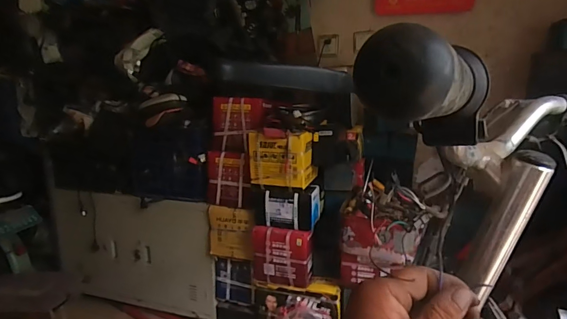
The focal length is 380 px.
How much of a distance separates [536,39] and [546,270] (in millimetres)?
867

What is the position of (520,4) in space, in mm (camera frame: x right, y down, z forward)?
(905, -591, 1436)

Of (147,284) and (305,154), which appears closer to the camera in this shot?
(305,154)

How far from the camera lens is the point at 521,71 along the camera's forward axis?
1505 millimetres

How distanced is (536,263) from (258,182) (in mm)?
909

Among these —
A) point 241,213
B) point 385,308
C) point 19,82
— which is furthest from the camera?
point 19,82

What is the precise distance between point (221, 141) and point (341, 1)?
821 mm

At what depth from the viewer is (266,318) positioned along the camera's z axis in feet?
4.530

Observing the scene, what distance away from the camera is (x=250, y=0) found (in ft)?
5.585

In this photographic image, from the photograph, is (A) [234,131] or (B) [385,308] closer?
(B) [385,308]

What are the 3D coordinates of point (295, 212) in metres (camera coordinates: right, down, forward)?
(0.042, 0.177, 1.263)

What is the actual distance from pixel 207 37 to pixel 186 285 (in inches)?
42.69

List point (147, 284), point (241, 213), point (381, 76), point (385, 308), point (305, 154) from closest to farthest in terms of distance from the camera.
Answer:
point (381, 76) → point (385, 308) → point (305, 154) → point (241, 213) → point (147, 284)

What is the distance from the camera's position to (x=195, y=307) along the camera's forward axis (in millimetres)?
1532

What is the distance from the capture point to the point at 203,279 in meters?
1.508

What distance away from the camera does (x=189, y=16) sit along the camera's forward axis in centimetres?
169.0

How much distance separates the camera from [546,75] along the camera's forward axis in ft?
4.522

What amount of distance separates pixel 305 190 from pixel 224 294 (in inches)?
23.12

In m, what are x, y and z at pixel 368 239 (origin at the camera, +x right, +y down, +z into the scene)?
(0.258, 0.241, 1.143)

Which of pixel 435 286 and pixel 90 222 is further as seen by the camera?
pixel 90 222

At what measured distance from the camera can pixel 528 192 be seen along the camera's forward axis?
1.156 feet

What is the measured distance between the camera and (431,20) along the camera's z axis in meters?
1.520

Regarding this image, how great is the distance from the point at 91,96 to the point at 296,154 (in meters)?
0.946
